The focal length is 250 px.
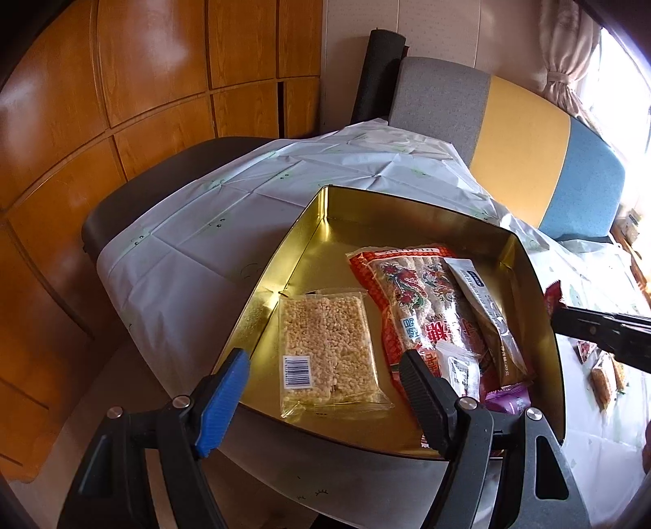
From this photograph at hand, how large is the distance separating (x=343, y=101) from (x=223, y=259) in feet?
4.24

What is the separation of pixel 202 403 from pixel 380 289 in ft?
0.66

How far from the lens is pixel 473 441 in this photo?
52 mm

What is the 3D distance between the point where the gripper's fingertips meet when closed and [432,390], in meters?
0.07

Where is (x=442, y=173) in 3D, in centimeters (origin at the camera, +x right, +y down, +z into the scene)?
(26.6, -24.6, 47.4)

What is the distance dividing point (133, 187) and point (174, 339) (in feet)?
1.68

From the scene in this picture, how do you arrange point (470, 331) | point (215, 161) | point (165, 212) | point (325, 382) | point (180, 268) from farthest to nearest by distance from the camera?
point (215, 161) → point (165, 212) → point (180, 268) → point (470, 331) → point (325, 382)

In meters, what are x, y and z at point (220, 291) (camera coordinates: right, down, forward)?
(-0.111, 0.008, 0.255)

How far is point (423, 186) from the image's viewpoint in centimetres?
42.1

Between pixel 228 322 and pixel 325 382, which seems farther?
pixel 228 322

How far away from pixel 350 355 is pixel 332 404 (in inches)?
1.58

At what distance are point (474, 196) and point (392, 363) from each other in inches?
16.32

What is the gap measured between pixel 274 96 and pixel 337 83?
43.0cm

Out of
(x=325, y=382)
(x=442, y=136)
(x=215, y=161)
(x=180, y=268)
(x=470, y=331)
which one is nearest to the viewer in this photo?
(x=325, y=382)

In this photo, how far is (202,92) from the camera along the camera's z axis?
58.3 centimetres

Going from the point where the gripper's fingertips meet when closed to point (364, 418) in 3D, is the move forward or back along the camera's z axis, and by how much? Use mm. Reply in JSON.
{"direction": "forward", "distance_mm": 42}

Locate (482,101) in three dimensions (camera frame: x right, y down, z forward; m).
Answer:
(0.602, -0.689, 0.608)

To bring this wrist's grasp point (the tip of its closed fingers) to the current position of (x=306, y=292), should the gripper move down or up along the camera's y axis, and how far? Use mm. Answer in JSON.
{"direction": "up", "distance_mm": 27}

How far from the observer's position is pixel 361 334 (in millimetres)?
199

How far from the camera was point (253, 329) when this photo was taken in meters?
0.20

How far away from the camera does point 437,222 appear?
0.975 feet

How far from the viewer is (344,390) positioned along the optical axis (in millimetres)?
167

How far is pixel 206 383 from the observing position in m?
0.08

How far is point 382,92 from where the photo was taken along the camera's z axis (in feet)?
2.74

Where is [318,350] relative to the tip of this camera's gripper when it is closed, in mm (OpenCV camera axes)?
(-3, 16, 58)

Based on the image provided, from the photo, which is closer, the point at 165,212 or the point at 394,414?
the point at 394,414

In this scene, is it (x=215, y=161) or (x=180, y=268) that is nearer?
(x=180, y=268)
